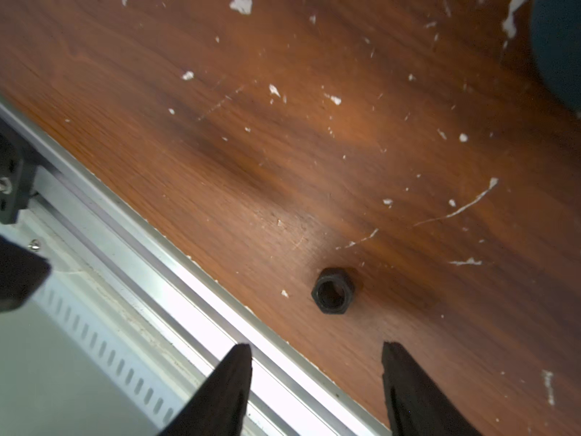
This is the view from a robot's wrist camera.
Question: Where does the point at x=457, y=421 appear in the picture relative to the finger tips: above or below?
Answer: below

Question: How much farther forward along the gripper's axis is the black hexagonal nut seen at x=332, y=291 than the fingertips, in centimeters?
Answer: 4.6 centimeters

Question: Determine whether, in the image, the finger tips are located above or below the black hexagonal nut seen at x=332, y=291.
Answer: below

